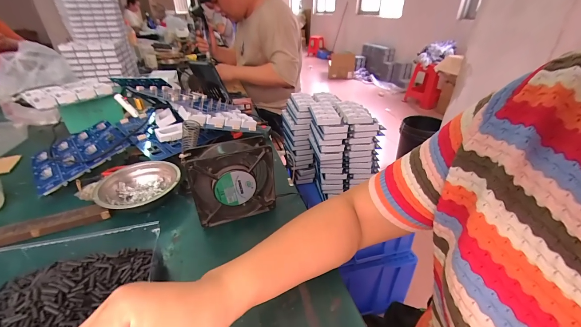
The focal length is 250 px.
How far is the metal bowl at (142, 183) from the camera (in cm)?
43.9
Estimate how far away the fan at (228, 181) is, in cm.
38.7
